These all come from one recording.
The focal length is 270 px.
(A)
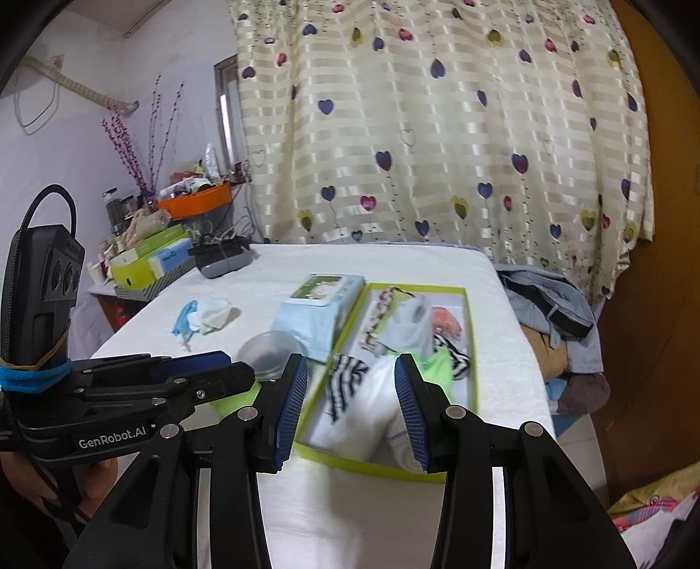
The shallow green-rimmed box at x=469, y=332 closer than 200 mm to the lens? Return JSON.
{"value": false}

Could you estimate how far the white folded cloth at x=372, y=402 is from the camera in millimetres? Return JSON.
{"value_mm": 220}

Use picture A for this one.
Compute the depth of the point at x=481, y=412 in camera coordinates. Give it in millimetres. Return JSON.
{"value_mm": 229}

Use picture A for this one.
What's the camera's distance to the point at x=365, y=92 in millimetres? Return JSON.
{"value_mm": 622}

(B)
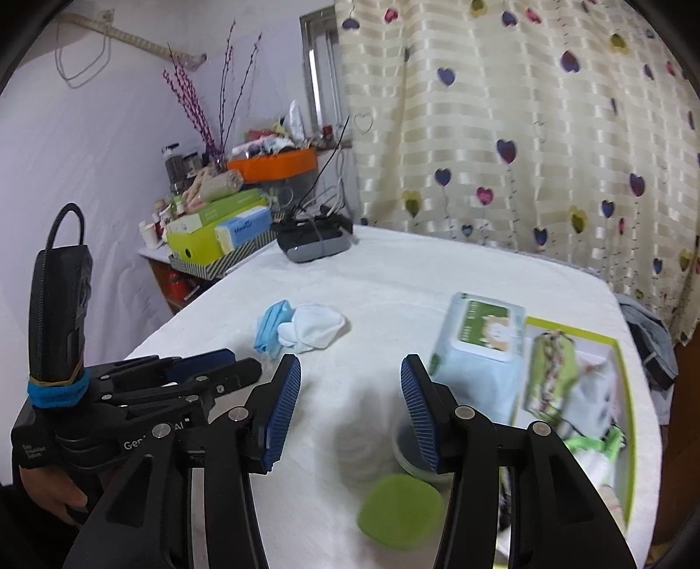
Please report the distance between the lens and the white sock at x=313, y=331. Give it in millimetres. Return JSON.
{"value_mm": 306}

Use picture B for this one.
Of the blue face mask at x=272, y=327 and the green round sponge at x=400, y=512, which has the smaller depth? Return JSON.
{"value": "green round sponge"}

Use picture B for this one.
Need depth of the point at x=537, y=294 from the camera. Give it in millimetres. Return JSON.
{"value_mm": 359}

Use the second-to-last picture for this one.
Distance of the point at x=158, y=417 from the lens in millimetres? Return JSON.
{"value_mm": 79}

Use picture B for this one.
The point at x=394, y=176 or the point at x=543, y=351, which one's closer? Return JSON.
{"value": "point at x=543, y=351"}

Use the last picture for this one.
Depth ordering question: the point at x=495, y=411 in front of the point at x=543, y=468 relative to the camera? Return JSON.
{"value": false}

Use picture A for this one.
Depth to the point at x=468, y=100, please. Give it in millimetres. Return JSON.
{"value_mm": 531}

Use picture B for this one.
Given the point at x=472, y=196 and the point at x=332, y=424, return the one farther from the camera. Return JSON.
{"value": "point at x=472, y=196"}

